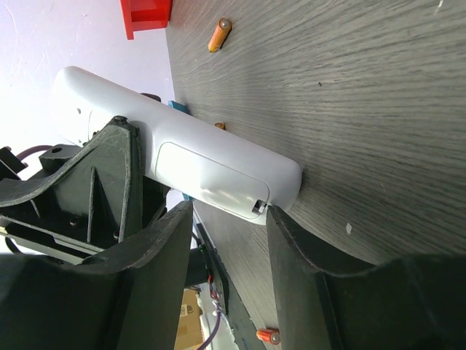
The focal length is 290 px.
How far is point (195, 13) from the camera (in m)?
0.318
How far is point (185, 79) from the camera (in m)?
0.454
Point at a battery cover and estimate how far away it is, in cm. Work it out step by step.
Position in the image: (207, 179)
Endpoints: (158, 159), (256, 201)
Size in the image = √((256 - 158)² + (201 - 159)²) = 107 px
True size ≈ 5.5 cm
Depth = focal length × true size / size in the image = 290 × 5.5 / 107 = 14.9 cm
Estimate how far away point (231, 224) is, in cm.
33.0
